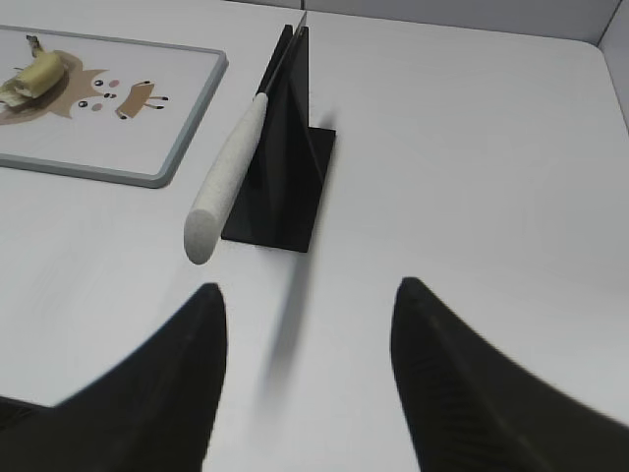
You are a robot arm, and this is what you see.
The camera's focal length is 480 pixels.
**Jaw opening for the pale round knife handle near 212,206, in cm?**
Best guess: 1.9cm.

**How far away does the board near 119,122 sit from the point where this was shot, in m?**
That's 0.513m.

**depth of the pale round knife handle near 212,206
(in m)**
Roughly 0.258m.

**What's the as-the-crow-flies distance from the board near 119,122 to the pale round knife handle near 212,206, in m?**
About 0.311m.

